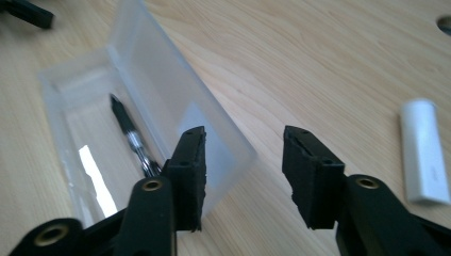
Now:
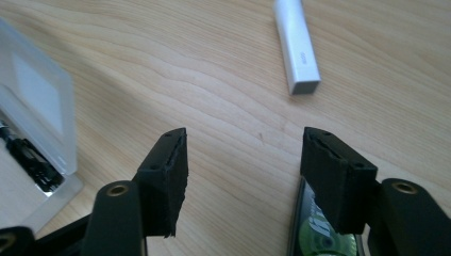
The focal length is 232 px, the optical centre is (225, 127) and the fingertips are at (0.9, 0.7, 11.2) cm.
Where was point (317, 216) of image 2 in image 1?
out of view
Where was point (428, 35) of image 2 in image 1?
out of view
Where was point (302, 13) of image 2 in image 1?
[436, 125]
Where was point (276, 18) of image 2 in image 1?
[402, 118]
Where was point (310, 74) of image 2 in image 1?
[439, 193]
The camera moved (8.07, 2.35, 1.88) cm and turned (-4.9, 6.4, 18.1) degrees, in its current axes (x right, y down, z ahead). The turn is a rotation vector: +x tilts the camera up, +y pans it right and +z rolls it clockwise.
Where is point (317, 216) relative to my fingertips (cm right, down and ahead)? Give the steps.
Same point in image 1: out of view, so can't triangulate
Depth by eye: about 13.5 cm
Right of the camera = (x - centre x) * depth / focal length = (317 - 225) * 13.5 / 232 = 5.4 cm
Down from the camera = (y - centre y) * depth / focal length = (216 - 127) * 13.5 / 232 = 5.2 cm
Offset = (right, down, depth) - fingertips = (5.4, 5.2, 13.5) - (0.9, 0.7, 11.2) = (4.5, 4.5, 2.3) cm
Between the fingers? no
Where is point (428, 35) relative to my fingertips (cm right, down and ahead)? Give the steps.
Same point in image 1: out of view, so can't triangulate
Depth by eye: about 20.2 cm
Right of the camera: about 17.8 cm
Down from the camera: about -8.1 cm
Offset = (right, down, depth) - fingertips = (17.8, -8.1, 20.2) - (0.9, 0.7, 11.2) = (16.9, -8.8, 9.0) cm
Between the fingers? no
